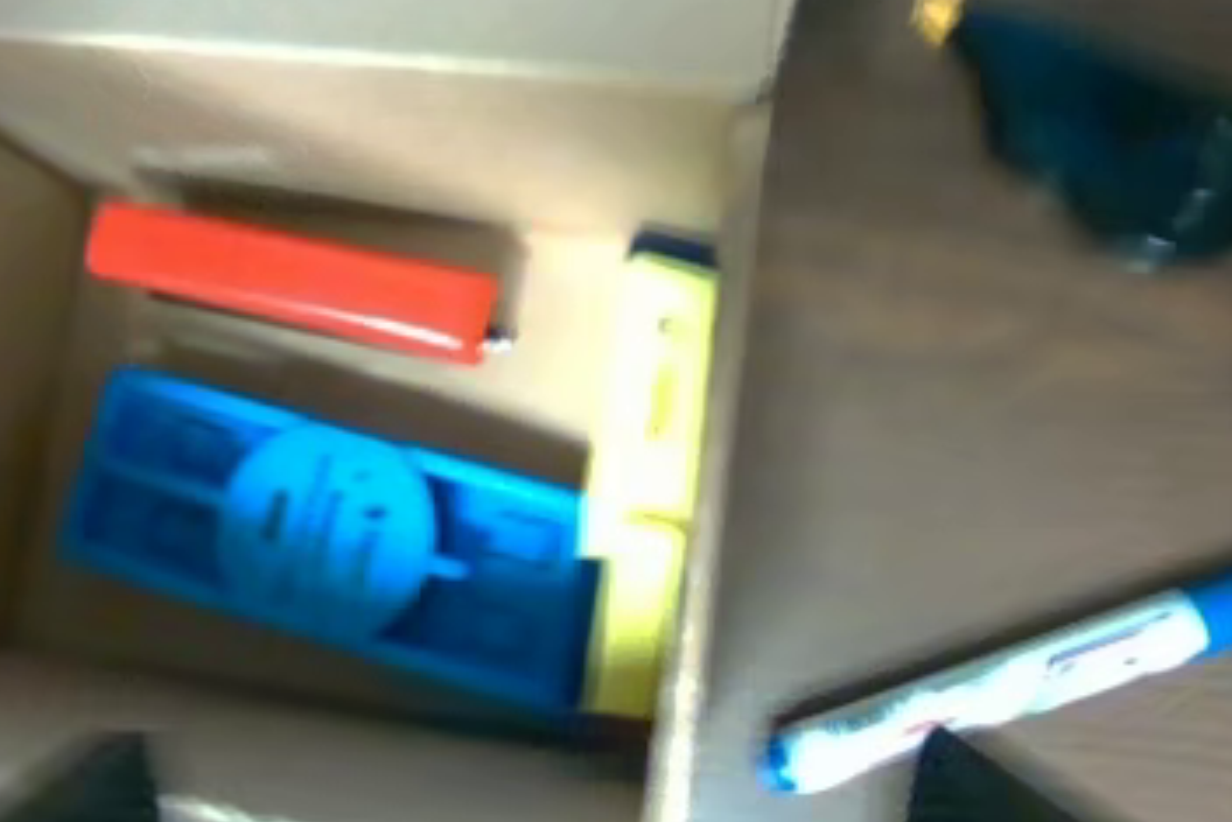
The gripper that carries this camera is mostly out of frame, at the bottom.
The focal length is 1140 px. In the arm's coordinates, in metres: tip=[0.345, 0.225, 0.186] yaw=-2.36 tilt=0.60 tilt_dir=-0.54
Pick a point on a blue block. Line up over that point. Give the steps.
Blue block: at (386, 550)
Spot straight below the gripper: (644, 665)
Offset right in the image ≈ -0.062 m
Offset up in the image ≈ 0.025 m
Image right, in the arm's axes = (cos(yaw), sin(yaw)) = (cos(-2.36), sin(-2.36)) = (-0.710, -0.704)
Image up, in the arm's axes = (-sin(yaw), cos(yaw)) = (0.704, -0.710)
Move = offset right × image right + offset up × image up = -0.062 × (-0.710, -0.704) + 0.025 × (0.704, -0.710) = (0.062, 0.026) m
Target = tip + move = (0.345, 0.225) + (0.062, 0.026) = (0.407, 0.251) m
Distance to move = √(0.062² + 0.026²) = 0.067 m
Already lined up (within 0.02 m)? 0.067 ≥ 0.02, so no
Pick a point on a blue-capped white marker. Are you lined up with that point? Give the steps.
Blue-capped white marker: at (1188, 624)
Spot straight below the gripper: (644, 665)
Offset right in the image ≈ 0.120 m
Offset up in the image ≈ 0.009 m
Image right, in the arm's axes = (cos(yaw), sin(yaw)) = (cos(-2.36), sin(-2.36)) = (-0.710, -0.704)
Image up, in the arm's axes = (-sin(yaw), cos(yaw)) = (0.704, -0.710)
Move = offset right × image right + offset up × image up = 0.120 × (-0.710, -0.704) + 0.009 × (0.704, -0.710) = (-0.079, -0.091) m
Target = tip + move = (0.345, 0.225) + (-0.079, -0.091) = (0.266, 0.134) m
Distance to move = √((-0.079)² + (-0.091)²) = 0.121 m
Lined up (within 0.02 m)? 0.121 ≥ 0.02, so no
